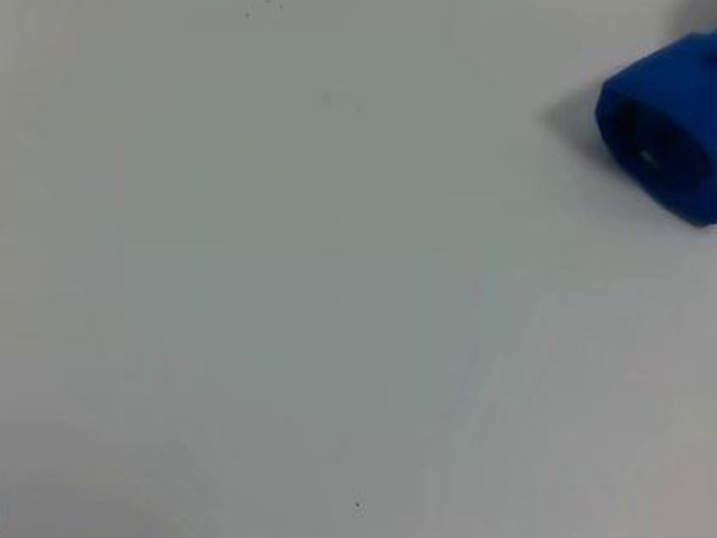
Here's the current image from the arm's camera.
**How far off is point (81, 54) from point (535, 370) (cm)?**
25.5

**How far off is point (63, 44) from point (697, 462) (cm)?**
32.6

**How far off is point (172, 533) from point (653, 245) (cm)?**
20.6

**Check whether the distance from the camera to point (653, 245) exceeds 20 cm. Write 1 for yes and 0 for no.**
1

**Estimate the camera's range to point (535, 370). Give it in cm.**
36.4

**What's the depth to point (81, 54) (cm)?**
46.9

